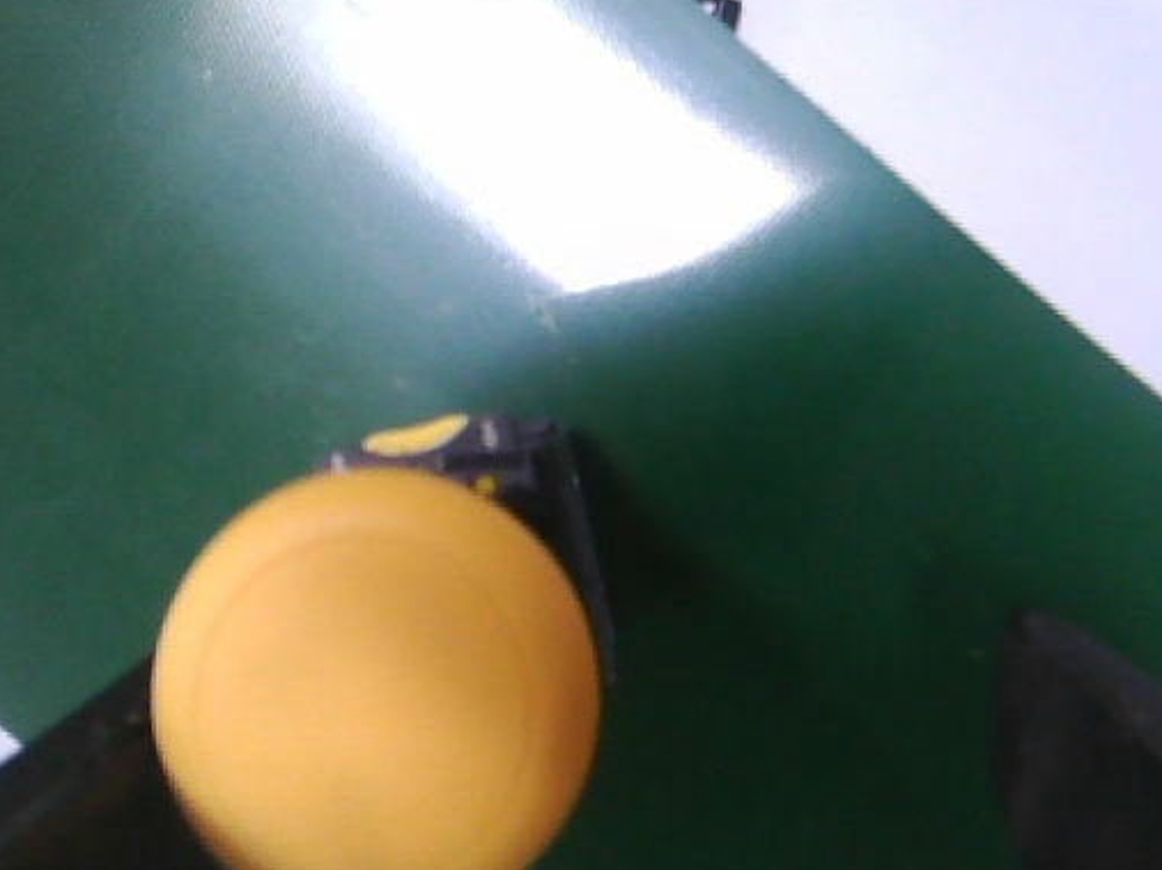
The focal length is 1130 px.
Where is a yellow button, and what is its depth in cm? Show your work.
Location: (375, 666)
Edges: (216, 538), (534, 857)
Size in the image = √((534 - 216)² + (857 - 538)²) = 450 px
Actual size ≈ 3.6 cm
Depth = focal length × actual size / size in the image = 1130 × 3.6 / 450 = 9.0 cm
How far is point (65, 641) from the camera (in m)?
0.169
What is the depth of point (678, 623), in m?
0.166
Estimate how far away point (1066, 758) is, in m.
0.100
